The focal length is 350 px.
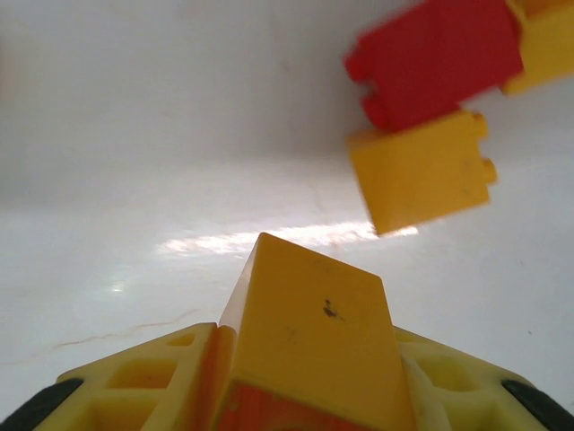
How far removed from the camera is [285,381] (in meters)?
0.060

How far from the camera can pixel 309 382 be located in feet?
0.201

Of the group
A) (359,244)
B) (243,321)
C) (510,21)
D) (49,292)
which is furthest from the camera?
(49,292)

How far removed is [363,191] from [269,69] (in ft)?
0.199

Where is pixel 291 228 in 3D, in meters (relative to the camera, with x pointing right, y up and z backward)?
(0.003, -0.006, -0.159)

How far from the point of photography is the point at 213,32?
132mm

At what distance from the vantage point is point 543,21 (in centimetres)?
9.6

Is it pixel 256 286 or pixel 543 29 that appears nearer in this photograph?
pixel 256 286

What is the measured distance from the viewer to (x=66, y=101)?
0.147m

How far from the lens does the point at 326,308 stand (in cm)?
7.6

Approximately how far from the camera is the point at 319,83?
0.443 ft

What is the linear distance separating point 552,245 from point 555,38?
0.291 ft

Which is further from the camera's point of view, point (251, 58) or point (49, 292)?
point (49, 292)

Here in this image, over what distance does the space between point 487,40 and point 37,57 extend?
164 millimetres

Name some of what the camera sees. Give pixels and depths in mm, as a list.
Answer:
- red brick [439,59]: 100 mm
- yellow cube [422,170]: 112 mm
- yellow block [313,309]: 74 mm
- table [134,135]: 150 mm

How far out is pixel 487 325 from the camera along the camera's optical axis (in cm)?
16.7

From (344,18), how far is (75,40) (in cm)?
10.5

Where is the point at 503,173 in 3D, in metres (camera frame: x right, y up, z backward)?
(0.088, 0.017, -0.140)
